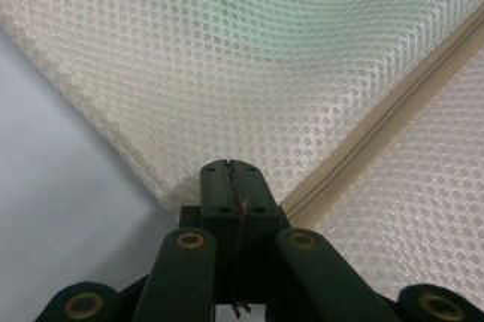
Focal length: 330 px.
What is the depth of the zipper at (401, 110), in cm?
13.0
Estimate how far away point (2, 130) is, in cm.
11.5
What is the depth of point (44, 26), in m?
0.125
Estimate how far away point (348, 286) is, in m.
0.057
